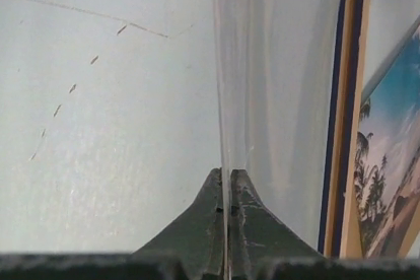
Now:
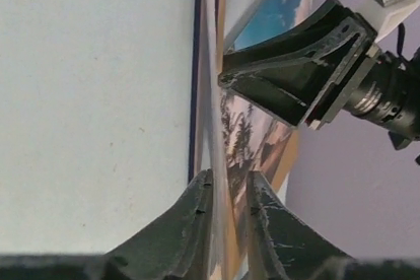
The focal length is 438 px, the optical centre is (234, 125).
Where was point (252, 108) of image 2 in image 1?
[387, 161]
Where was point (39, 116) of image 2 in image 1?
[217, 146]
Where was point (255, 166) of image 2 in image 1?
[387, 220]
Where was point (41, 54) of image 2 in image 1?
[223, 94]
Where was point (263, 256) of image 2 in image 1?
on the gripper
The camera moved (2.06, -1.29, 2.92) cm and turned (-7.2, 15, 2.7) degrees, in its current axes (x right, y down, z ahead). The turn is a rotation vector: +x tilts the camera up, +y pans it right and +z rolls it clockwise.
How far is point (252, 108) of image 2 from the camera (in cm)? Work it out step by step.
Same point in image 1: (387, 161)
Lens distortion: small
Corrected for the turn = (387, 161) rotated by (7.2, -15, -2.7) degrees = (267, 101)
Shift in x = 267 - 252 = 15 px
Pixels from centre = 267 - 234 = 33 px
Depth = (focal length * move right - pixels from centre * move ahead) / shift = (438 * 2.06 - 33 * 2.92) / 15 = (902.28 - 96.36) / 15 = 805.92 / 15 = 53.7 cm
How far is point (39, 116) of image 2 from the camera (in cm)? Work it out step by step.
Same point in image 1: (217, 146)
Lens distortion: small
Corrected for the turn = (217, 146) rotated by (7.2, -15, -2.7) degrees = (98, 94)
Shift in x = 98 - 39 = 59 px
Pixels from centre = 98 - 234 = -136 px
Depth = (focal length * move right - pixels from centre * move ahead) / shift = (438 * 2.06 - (-136) * 2.92) / 59 = (902.28 - (-397.12)) / 59 = 1299.4 / 59 = 22.0 cm
